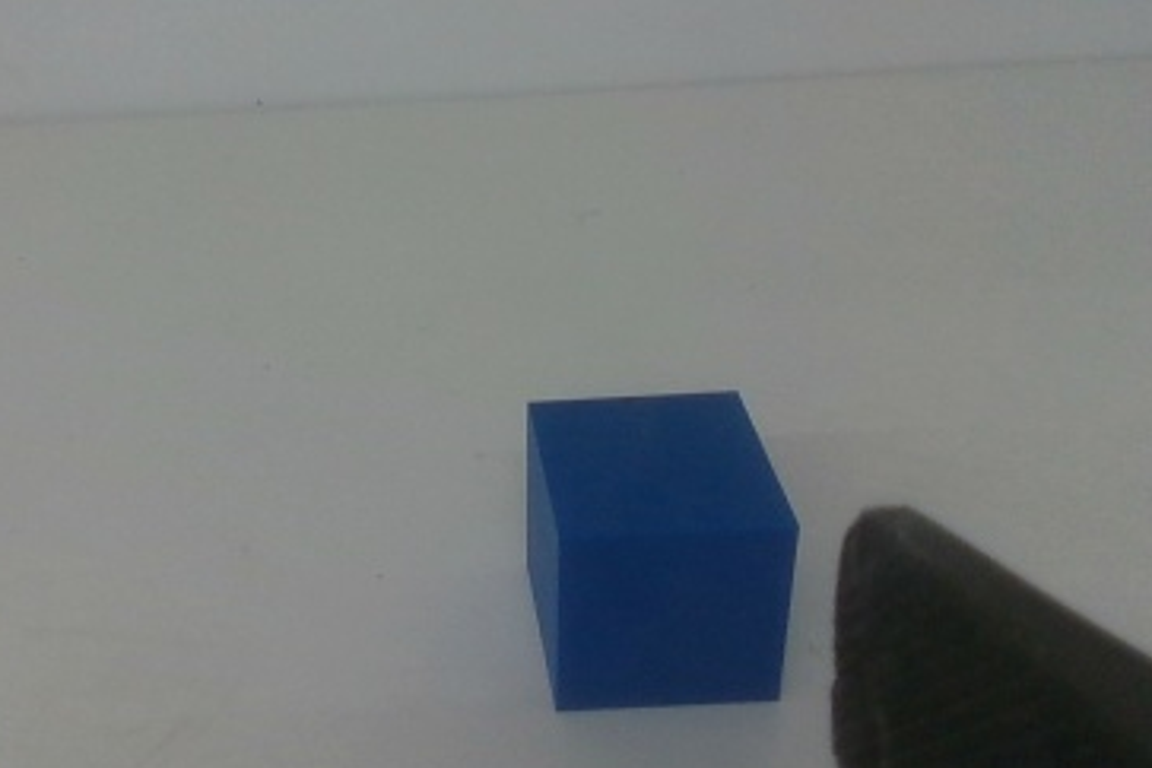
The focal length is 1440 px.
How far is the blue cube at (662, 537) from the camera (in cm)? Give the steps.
True span ≈ 6.8 cm
Edges: (656, 398), (670, 705)
Apparent span = √((670 − 656)² + (705 − 398)²) = 307 px
Distance from the camera = focal length × true span / apparent span = 1440 × 6.8 / 307 = 31.9 cm
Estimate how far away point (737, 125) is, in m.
0.59
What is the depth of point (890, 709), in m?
0.11
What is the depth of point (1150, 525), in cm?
36.4
